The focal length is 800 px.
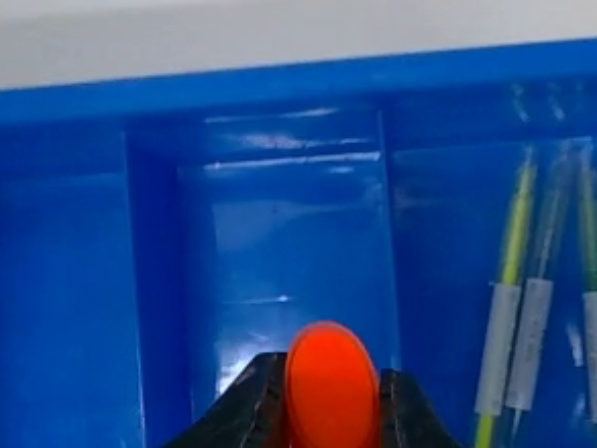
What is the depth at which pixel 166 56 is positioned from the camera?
33.6 centimetres

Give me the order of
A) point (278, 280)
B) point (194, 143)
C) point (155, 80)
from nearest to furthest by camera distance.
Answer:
1. point (155, 80)
2. point (194, 143)
3. point (278, 280)

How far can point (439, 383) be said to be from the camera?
298mm

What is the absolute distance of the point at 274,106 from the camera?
24.8 centimetres

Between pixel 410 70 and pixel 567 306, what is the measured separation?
119 millimetres

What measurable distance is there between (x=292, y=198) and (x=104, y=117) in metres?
0.089

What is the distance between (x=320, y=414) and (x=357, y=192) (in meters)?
0.195

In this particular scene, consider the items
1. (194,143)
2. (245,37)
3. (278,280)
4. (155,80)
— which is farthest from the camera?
(245,37)

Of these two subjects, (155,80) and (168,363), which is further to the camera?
(168,363)

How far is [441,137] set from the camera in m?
0.295

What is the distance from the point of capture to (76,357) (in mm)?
317

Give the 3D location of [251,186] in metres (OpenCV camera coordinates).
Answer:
(-0.018, -0.014, 0.318)

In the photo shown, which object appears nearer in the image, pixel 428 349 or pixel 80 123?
pixel 80 123

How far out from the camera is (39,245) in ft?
1.063

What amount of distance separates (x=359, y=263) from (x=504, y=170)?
66 mm

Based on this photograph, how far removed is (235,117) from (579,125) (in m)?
0.123

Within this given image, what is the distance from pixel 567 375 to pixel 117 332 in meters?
0.174

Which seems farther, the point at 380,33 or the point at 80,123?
the point at 380,33

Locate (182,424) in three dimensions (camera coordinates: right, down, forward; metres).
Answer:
(-0.042, 0.074, 0.292)

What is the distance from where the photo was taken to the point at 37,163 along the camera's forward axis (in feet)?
0.992

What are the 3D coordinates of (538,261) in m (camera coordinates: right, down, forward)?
(0.091, 0.014, 0.296)

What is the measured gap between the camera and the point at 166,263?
0.295 metres

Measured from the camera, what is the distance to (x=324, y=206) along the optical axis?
1.026 ft
